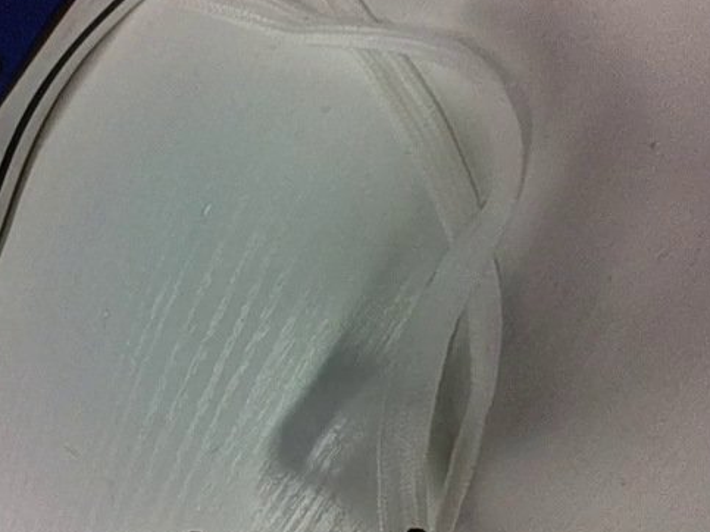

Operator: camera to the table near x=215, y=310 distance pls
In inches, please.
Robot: around 4.6 inches
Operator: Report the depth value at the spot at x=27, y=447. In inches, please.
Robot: around 5.3 inches
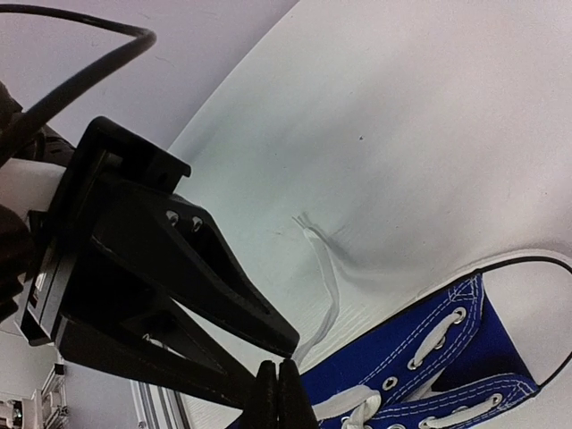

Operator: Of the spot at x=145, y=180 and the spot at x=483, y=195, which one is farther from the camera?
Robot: the spot at x=483, y=195
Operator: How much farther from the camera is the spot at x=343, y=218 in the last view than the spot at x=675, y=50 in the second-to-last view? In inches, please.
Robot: 6.4 inches
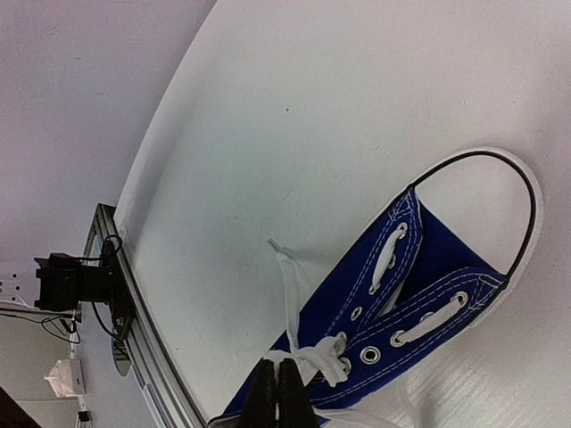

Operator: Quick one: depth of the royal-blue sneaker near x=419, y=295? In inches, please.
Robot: around 5.0 inches
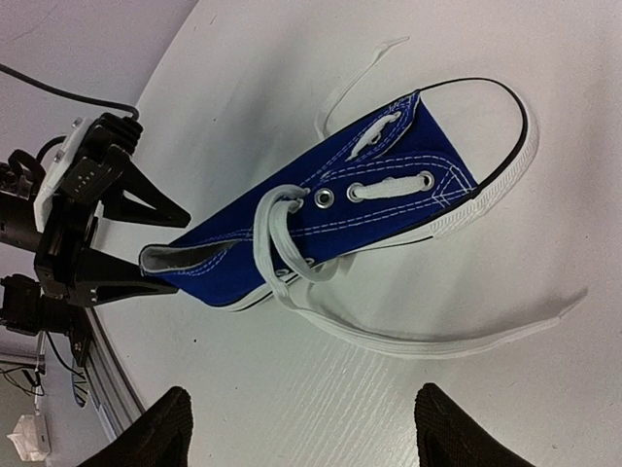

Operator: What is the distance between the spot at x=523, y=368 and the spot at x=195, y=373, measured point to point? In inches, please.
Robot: around 10.3 inches
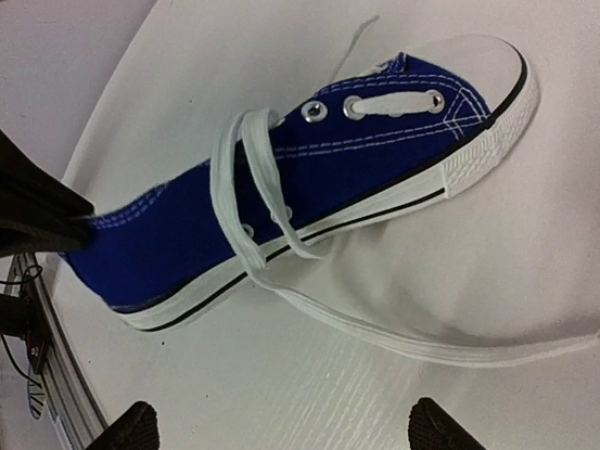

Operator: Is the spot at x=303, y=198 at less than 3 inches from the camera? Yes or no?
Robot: no
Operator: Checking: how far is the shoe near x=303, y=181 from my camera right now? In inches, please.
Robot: around 5.6 inches
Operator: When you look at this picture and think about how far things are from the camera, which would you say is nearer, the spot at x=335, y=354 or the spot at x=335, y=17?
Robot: the spot at x=335, y=354
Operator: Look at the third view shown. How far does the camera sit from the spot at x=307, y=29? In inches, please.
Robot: around 11.5 inches
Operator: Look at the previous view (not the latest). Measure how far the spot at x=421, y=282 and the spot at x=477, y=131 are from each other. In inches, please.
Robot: around 3.9 inches
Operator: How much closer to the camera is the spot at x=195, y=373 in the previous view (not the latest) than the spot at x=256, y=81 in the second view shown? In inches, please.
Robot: 6.1 inches
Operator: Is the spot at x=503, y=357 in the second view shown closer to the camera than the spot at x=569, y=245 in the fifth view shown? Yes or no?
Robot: yes
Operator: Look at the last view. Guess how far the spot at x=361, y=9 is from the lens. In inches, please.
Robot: around 10.2 inches
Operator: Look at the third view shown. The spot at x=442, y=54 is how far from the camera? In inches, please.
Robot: around 7.4 inches
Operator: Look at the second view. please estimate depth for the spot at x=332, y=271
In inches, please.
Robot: around 9.5 inches
